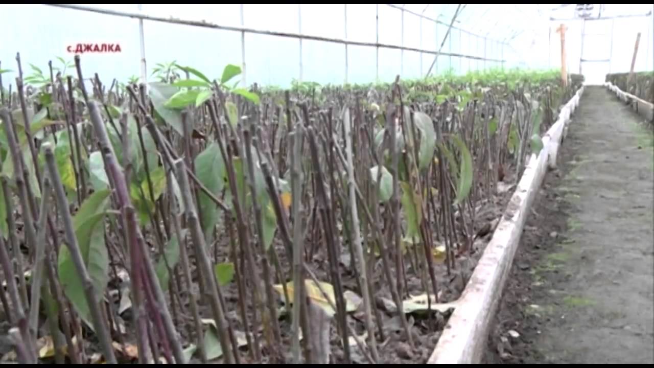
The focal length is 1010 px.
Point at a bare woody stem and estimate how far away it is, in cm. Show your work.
Pixel: (126, 221)
Edge pixels: (95, 102), (144, 354)
Size in pixels = √((144 − 95)² + (354 − 102)²) = 257 px
Physical size ≈ 25.3 cm
Depth = focal length × physical size / size in pixels = 1010 × 25.3 / 257 = 99.4 cm
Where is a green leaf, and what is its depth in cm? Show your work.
Pixel: (90, 255)
Edge pixels: (79, 315), (96, 192)
Size in pixels = √((96 − 79)² + (315 − 192)²) = 124 px
Physical size ≈ 13.4 cm
Depth = focal length × physical size / size in pixels = 1010 × 13.4 / 124 = 109.1 cm
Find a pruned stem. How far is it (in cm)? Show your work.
Pixel: (357, 237)
Edge pixels: (345, 111), (375, 361)
Size in pixels = √((375 − 345)² + (361 − 111)²) = 252 px
Physical size ≈ 31.7 cm
Depth = focal length × physical size / size in pixels = 1010 × 31.7 / 252 = 127.1 cm
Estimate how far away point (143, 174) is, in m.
1.256
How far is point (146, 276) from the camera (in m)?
1.032
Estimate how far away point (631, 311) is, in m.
1.846
